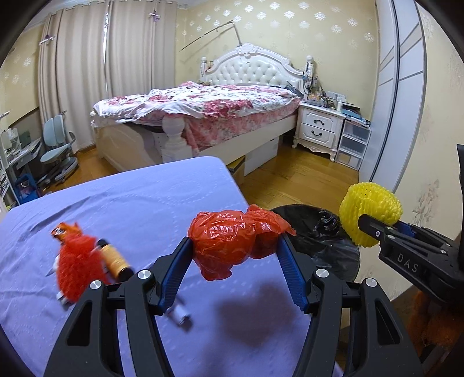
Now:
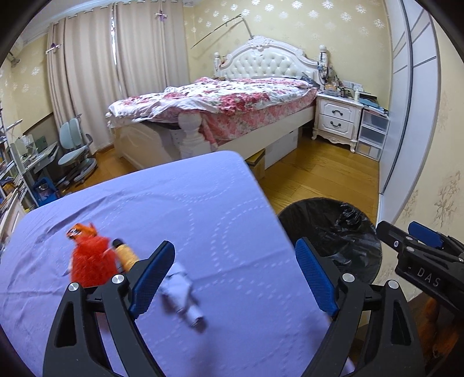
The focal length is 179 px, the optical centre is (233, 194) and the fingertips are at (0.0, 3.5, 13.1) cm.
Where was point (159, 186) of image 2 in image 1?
[143, 188]
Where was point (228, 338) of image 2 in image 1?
[214, 336]
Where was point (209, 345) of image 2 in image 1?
[196, 344]
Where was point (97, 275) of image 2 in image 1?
[83, 274]
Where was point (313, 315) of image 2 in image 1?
[294, 313]
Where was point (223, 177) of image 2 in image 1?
[206, 181]
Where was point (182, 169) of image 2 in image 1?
[166, 172]
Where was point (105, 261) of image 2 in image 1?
[92, 260]
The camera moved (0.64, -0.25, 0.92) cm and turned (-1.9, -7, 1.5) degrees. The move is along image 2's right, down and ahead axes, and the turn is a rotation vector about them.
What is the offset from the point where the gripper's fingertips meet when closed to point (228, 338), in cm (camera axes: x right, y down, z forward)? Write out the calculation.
In image 1: (214, 336)
Lens distortion: too large to triangulate
Depth by eye ≈ 11.6 cm
Right of the camera ≈ -0.4 cm
Down from the camera ≈ 12.3 cm
From the fingertips = (right, down, depth) - fingertips = (-0.4, 12.3, 11.6) - (0.0, 3.5, 13.1) = (-0.4, 8.8, -1.5) cm
If I closed now, would that point be between the fingertips? no
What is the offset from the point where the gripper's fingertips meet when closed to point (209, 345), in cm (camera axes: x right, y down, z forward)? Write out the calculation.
In image 1: (196, 344)
Lens distortion: too large to triangulate
Depth by eye ≈ 11.1 cm
Right of the camera ≈ -2.0 cm
Down from the camera ≈ 13.0 cm
From the fingertips = (right, down, depth) - fingertips = (-2.0, 13.0, 11.1) - (0.0, 3.5, 13.1) = (-2.0, 9.5, -2.0) cm
If I closed now, would that point be between the fingertips? no
